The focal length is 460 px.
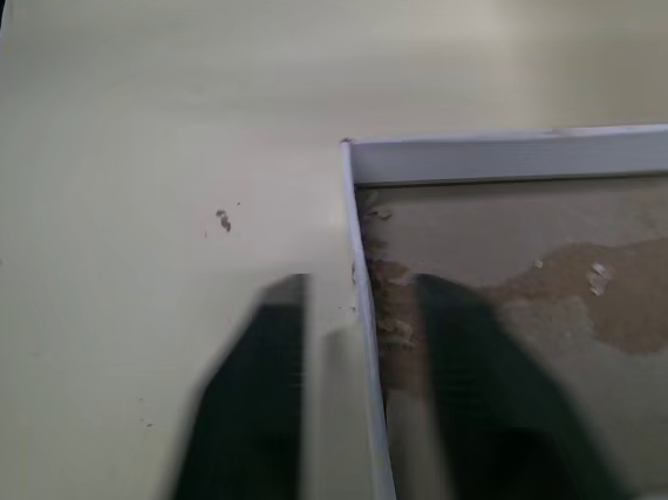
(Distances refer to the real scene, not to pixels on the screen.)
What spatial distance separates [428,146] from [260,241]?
0.055 meters

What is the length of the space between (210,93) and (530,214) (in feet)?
0.379

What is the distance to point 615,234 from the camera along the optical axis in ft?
0.461

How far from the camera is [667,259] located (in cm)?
13.8

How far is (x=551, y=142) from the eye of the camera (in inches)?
5.38

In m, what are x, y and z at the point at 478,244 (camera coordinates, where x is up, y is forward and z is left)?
(0.002, 0.136, -0.042)

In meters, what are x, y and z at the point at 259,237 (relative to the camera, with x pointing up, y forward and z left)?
(0.004, 0.136, 0.022)

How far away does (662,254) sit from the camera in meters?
0.138

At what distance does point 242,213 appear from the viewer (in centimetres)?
14.0

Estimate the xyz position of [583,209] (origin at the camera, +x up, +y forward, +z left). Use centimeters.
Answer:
(1.3, 14.4, -7.7)

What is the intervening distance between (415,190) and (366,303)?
0.064 meters

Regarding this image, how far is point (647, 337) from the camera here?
0.127m

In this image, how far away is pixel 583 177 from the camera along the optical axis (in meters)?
0.150

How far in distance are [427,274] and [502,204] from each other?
0.127ft

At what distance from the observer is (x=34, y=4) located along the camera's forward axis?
189 mm

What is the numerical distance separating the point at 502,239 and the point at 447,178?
0.025 meters

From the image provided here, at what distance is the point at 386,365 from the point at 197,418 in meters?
0.052

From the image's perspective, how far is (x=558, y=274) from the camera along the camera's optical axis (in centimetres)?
13.4
